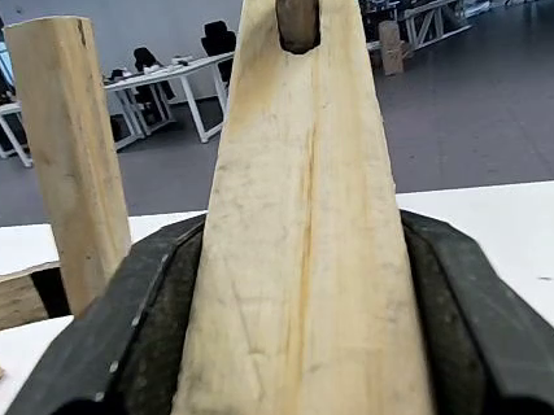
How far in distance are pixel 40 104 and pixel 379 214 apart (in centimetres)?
13.3

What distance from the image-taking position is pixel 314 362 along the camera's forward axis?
6.5 centimetres

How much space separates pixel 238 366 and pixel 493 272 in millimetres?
45

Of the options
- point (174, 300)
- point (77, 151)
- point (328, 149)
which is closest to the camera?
point (174, 300)

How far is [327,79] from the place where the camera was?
0.334 feet

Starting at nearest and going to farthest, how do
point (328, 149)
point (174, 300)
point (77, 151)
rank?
point (174, 300), point (328, 149), point (77, 151)

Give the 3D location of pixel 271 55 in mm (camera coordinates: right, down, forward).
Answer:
(-1, -42, 109)

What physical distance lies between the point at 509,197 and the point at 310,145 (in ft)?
1.28

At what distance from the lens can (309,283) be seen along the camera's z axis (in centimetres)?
7.3

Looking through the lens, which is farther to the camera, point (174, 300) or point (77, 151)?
point (77, 151)

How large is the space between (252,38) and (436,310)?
89 mm

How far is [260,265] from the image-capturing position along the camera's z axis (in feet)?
0.25

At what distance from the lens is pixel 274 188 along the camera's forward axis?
8.7cm

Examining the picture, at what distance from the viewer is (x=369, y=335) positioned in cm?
6.6

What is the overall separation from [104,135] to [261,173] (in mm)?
100

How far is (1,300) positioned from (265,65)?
0.556 feet

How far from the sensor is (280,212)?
0.08 m

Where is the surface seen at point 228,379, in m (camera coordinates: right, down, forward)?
(-0.008, 0.028, 0.066)

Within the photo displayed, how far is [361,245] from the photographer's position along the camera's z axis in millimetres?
75

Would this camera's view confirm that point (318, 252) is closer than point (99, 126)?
Yes

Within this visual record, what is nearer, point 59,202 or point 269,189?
point 269,189

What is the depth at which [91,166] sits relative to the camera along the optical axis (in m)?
0.16

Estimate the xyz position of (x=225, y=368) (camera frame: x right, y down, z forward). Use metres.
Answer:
(-0.008, 0.027, 0.067)
